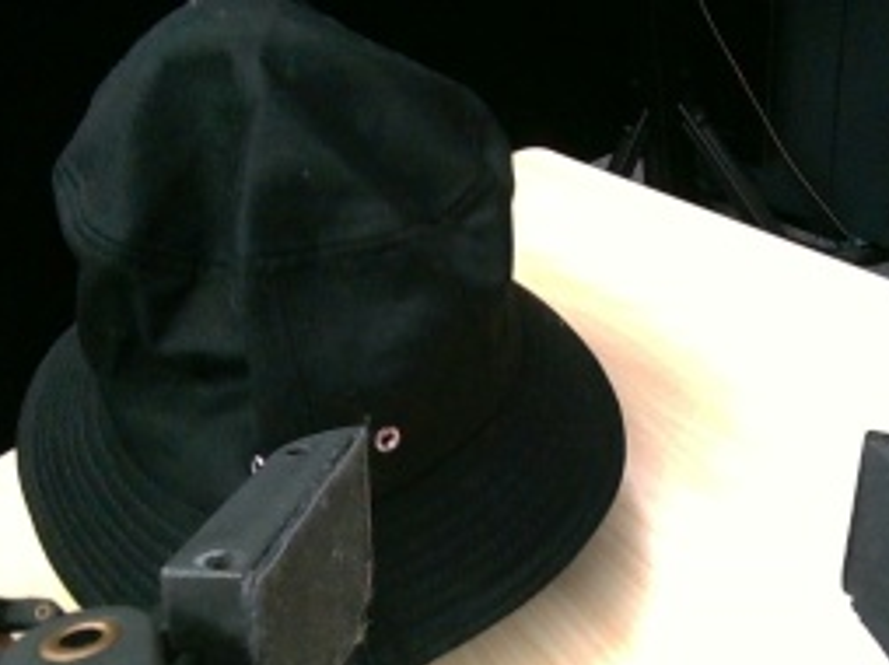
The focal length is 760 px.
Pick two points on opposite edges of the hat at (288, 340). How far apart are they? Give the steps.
Actual size ≈ 21.2 cm
Edge pixels: (77, 260), (620, 466)
Size in pixels = √((620 − 77)² + (466 − 260)²) = 581 px
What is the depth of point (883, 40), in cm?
119.7
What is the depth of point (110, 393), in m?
0.25
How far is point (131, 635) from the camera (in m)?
0.06
